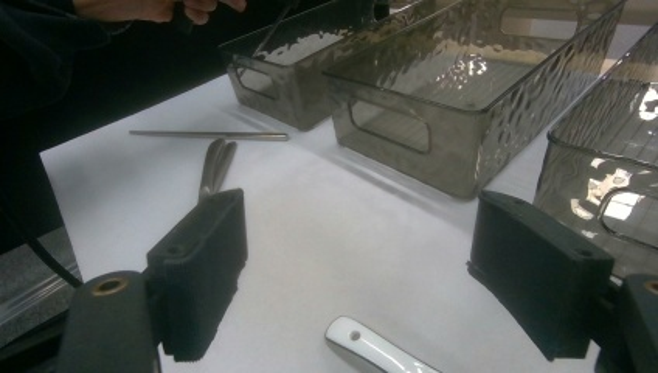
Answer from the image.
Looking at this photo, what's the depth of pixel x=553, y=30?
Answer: About 14.6 inches
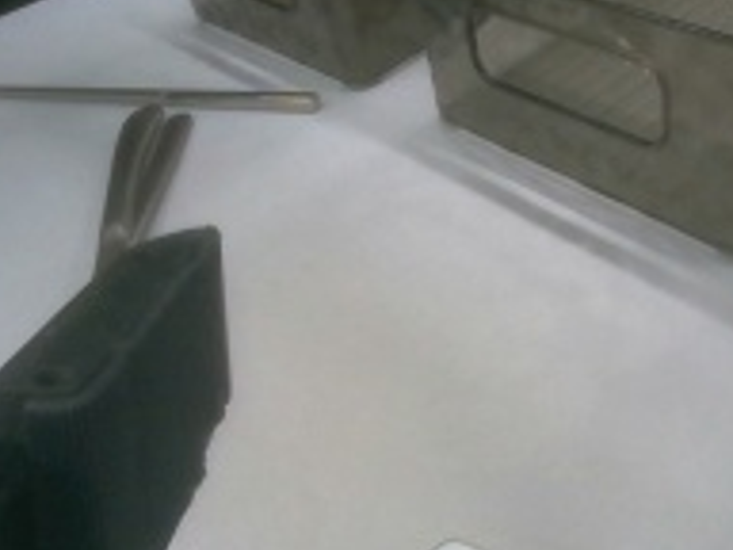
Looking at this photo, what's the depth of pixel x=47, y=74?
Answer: About 17.7 inches
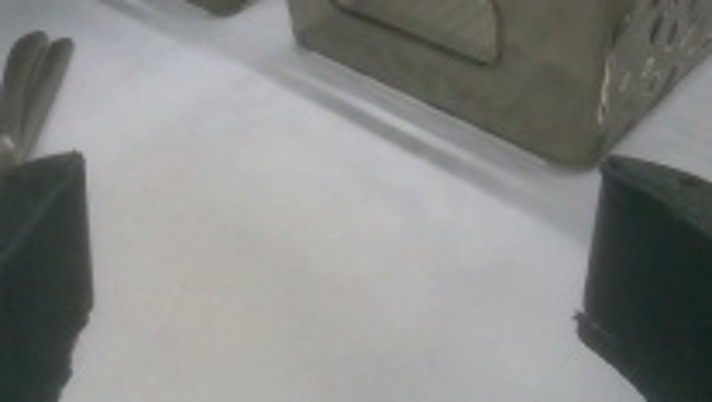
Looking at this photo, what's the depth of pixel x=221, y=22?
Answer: About 14.3 inches
